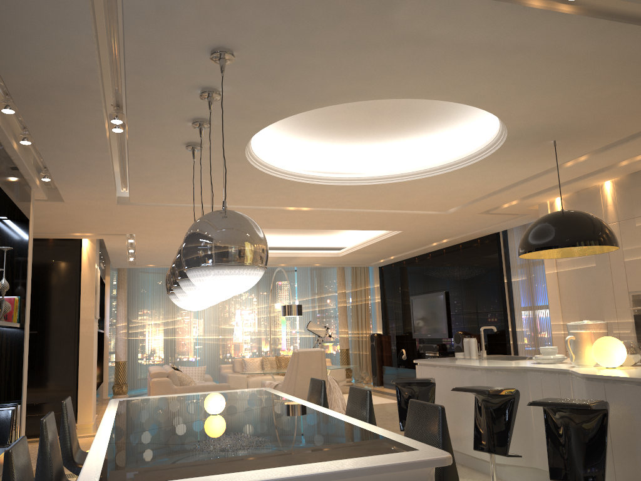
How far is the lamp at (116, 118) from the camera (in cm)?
383.0
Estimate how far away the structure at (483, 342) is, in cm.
528.0
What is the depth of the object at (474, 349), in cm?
536.1
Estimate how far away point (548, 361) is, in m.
4.458
